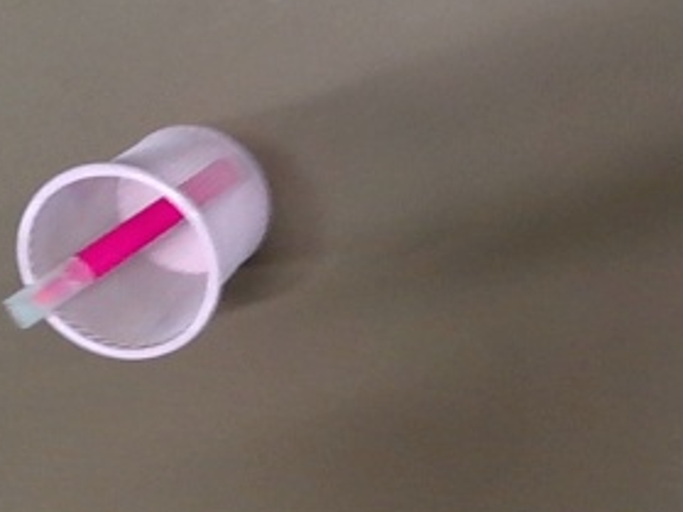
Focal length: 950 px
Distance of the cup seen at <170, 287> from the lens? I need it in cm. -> Somewhere near 50.3 centimetres.
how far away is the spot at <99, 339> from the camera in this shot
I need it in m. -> Depth: 0.446 metres.
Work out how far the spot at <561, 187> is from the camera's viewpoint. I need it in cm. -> Looks like 47.5 centimetres.
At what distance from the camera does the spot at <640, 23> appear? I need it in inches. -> About 17.4 inches.
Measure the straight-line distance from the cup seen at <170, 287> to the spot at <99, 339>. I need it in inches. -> My estimate is 2.6 inches.
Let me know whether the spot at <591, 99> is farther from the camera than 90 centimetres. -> no
